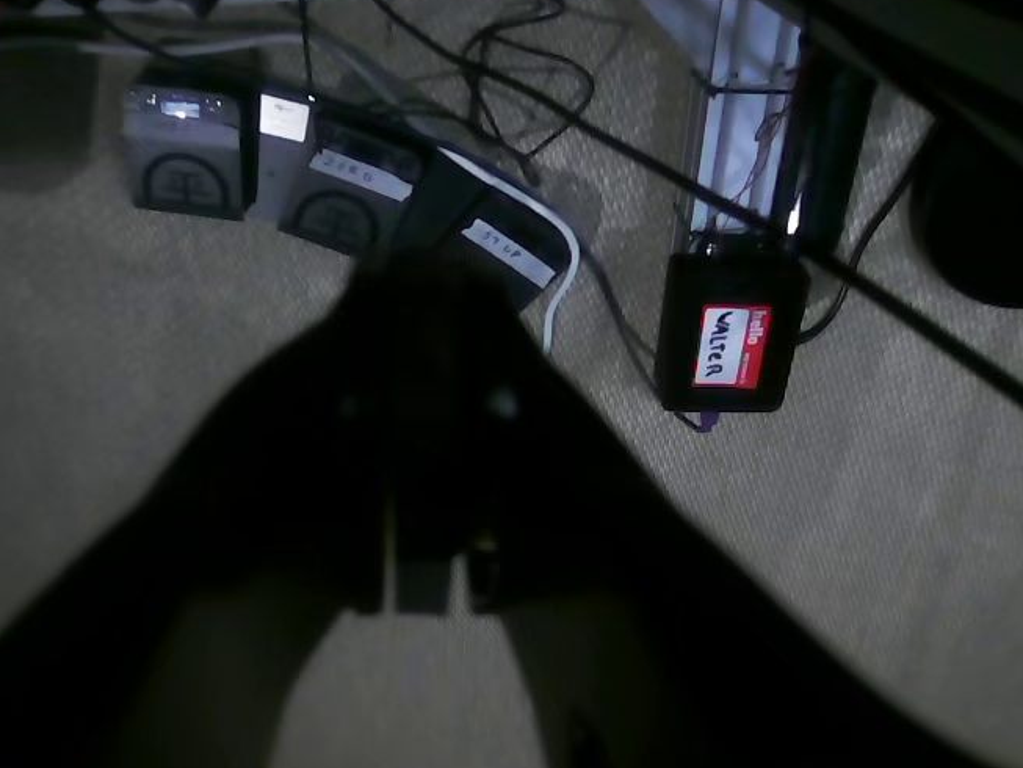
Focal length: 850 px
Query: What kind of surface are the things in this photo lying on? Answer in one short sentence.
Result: They are on a greyish, woven-looking fabric surface.
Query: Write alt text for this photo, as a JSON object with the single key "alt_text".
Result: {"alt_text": "Dim view past a dark, blurry shape of several labelled dark boxes and loose cables on a greyish surface, one box with a red and white name sticker."}
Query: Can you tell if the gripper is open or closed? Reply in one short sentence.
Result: The dark shape in front is too blurry and dim to tell for sure whether the gripper is open or closed.
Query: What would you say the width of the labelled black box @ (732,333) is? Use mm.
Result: 104 mm
